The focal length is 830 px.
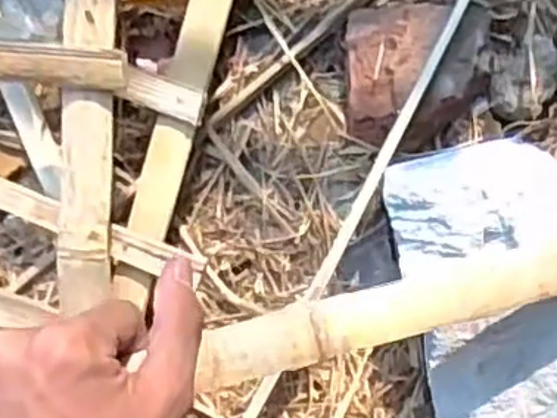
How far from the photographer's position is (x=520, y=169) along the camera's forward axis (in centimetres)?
43.8

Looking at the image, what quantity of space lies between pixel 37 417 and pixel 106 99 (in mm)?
204

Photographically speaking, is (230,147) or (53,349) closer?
(53,349)

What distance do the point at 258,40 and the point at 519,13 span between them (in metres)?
0.159

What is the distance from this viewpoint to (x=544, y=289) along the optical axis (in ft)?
1.257

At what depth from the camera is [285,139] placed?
52.2cm

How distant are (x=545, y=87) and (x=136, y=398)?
29.7cm

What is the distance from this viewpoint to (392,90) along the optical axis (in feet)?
1.583

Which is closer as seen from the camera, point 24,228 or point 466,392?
point 466,392

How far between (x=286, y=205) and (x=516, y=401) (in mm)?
185

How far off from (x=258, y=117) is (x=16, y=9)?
16.1 centimetres

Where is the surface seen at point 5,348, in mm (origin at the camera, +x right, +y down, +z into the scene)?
(-106, 56, 343)

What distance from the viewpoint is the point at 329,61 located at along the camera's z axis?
1.723 feet

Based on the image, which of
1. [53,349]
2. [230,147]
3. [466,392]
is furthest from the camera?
[230,147]

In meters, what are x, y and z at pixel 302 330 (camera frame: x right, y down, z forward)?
(0.011, 0.056, 0.378)

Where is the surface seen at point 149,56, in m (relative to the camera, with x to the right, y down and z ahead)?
(-0.076, -0.091, 0.541)

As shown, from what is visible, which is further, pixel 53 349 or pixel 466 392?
pixel 466 392

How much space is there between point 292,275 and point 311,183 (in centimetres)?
5.9

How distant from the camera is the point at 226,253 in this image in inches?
20.61

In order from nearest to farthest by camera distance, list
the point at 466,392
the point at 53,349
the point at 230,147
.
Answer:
the point at 53,349
the point at 466,392
the point at 230,147

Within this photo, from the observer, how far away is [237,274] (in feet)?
1.713

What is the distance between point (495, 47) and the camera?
50.8 cm

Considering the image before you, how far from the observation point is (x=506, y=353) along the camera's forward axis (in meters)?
0.432
